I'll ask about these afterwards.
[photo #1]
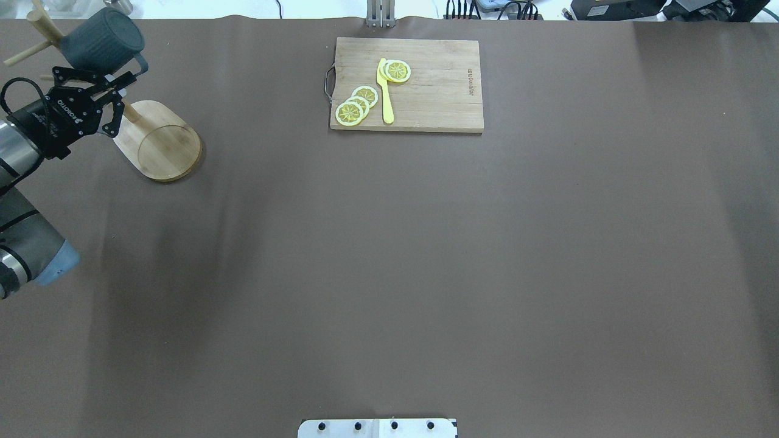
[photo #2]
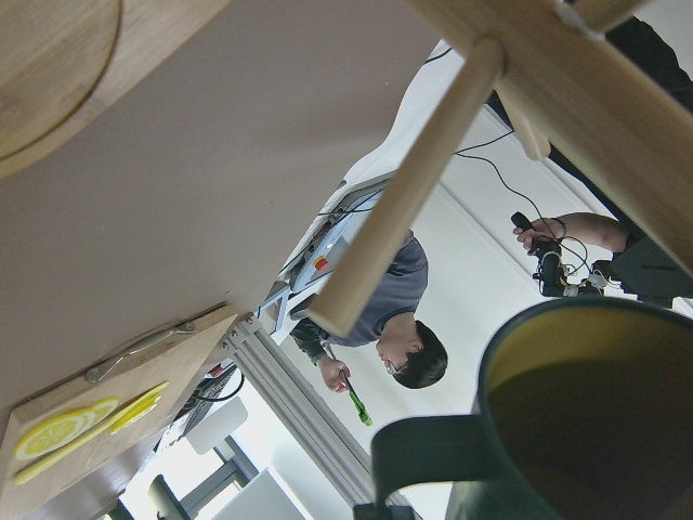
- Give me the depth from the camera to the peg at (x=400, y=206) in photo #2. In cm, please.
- approx. 10.9 cm
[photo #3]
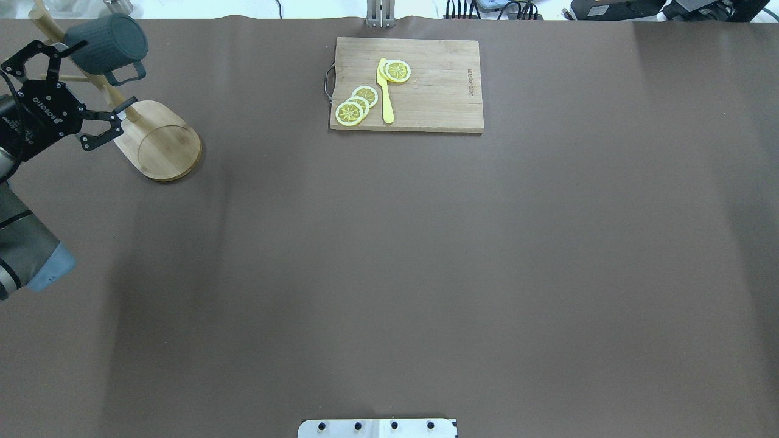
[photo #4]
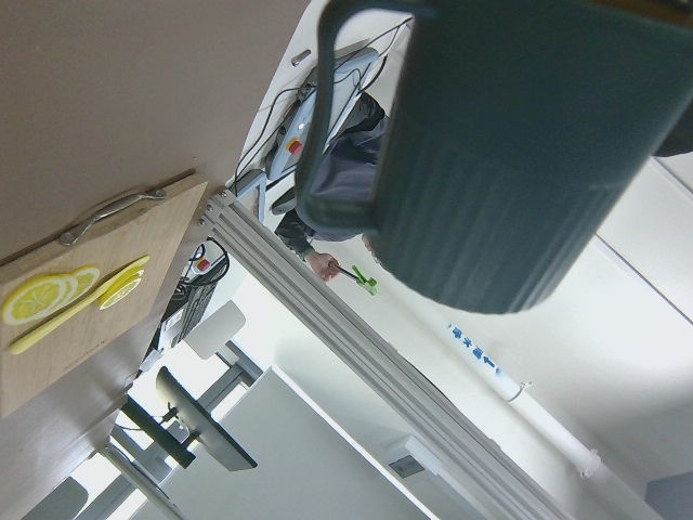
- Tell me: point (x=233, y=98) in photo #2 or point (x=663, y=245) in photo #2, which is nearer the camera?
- point (x=663, y=245) in photo #2
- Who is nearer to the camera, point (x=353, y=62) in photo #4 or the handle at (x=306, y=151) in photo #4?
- the handle at (x=306, y=151) in photo #4
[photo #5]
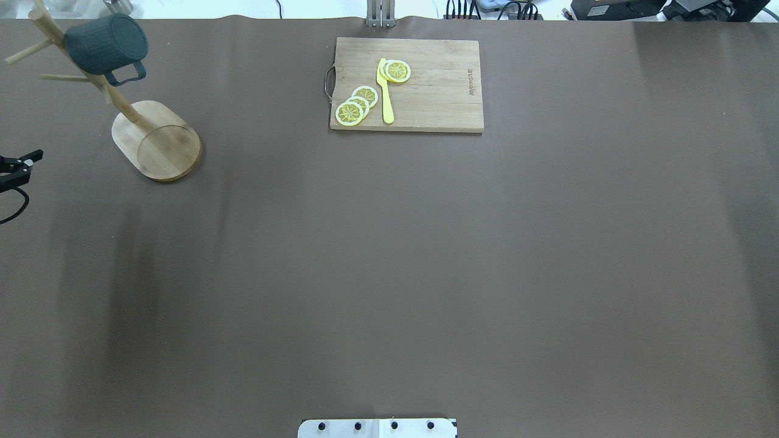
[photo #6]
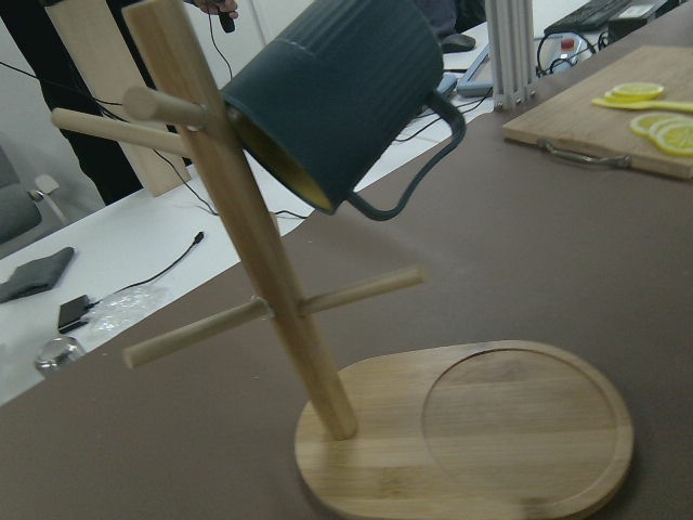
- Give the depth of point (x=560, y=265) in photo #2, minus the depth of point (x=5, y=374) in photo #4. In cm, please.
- 59.4 cm
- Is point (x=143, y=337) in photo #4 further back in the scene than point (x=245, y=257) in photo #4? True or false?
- true
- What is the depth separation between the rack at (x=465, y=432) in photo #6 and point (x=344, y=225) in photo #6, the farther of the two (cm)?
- approx. 26.2 cm
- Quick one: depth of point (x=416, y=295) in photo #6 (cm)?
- approx. 46.5 cm
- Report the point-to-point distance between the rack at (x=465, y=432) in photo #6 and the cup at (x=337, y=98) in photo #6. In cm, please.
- approx. 22.8 cm
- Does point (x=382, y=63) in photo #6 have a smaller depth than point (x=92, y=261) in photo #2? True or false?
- true
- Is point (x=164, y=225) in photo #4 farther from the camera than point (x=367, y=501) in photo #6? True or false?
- true
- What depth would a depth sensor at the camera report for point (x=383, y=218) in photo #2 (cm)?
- approx. 10.8 cm
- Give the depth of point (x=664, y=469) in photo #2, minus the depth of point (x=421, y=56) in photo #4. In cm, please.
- 2.3 cm
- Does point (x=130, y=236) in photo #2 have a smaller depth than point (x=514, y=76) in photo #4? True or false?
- false
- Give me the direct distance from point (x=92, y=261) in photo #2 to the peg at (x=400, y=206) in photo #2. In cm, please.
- approx. 26.5 cm
